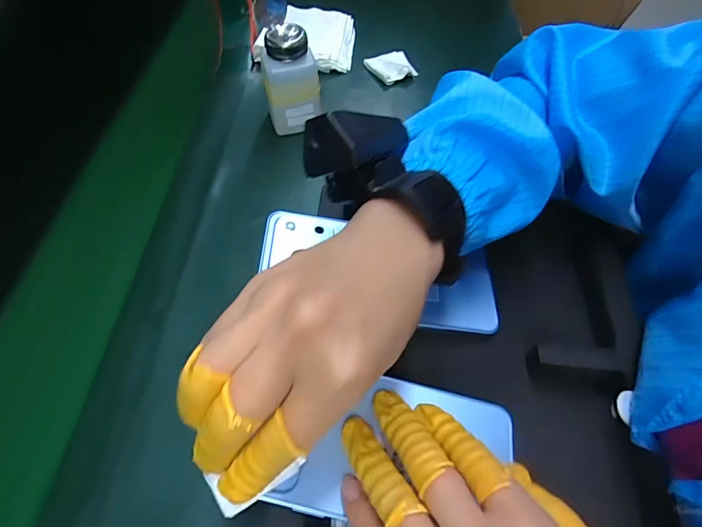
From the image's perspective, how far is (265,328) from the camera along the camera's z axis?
176 mm

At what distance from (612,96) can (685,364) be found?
6.20 inches

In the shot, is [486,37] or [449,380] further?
[486,37]

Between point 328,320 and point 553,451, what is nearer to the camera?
point 328,320

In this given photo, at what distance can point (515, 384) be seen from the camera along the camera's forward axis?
305 millimetres

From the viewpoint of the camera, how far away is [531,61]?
293 millimetres

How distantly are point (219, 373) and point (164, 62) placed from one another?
0.44 metres

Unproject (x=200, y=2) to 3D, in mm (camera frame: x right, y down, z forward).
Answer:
(-175, -303, 487)

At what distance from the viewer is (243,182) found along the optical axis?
0.42m

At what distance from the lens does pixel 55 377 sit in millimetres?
414

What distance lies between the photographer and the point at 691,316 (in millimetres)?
236

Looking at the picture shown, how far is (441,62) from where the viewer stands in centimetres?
113.7

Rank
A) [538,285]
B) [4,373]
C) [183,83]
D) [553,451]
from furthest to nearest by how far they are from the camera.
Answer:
1. [183,83]
2. [4,373]
3. [538,285]
4. [553,451]

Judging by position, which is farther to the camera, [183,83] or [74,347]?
[183,83]

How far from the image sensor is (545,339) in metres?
0.30

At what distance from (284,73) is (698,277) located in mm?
360

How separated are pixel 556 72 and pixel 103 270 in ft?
1.47

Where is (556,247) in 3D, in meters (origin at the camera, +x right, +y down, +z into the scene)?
(0.146, -0.013, 0.318)

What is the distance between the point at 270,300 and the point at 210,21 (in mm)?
455

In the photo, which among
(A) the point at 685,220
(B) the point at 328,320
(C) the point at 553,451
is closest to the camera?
(B) the point at 328,320

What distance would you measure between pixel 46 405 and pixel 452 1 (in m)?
1.03

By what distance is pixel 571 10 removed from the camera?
1.07 m

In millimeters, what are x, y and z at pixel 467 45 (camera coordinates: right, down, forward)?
(292, -557, 1091)
